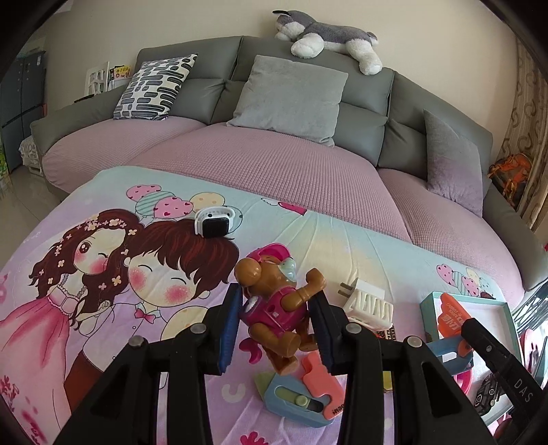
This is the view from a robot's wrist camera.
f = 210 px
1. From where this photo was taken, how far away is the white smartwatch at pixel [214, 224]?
About 26.5cm.
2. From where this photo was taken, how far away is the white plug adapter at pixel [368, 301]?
About 19.4cm.
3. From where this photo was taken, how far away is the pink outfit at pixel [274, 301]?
About 10.5cm.
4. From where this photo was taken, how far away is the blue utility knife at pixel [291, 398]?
About 13.8cm.
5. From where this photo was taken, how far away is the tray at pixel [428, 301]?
About 22.4cm.
